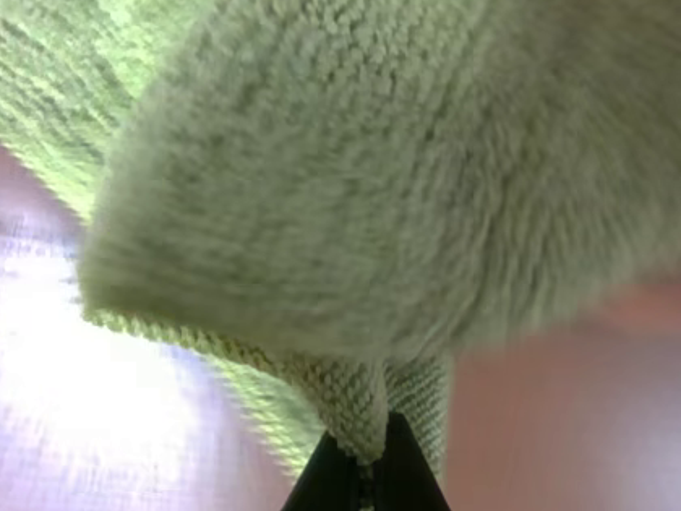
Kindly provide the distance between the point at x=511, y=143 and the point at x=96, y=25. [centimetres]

9.8 centimetres.

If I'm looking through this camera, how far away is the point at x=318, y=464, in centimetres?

7.3 centimetres.

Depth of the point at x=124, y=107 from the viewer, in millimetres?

119 millimetres.

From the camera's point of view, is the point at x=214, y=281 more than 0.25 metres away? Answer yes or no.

No.

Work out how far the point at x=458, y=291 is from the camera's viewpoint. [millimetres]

139 millimetres.

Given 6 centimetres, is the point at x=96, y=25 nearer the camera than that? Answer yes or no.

No.

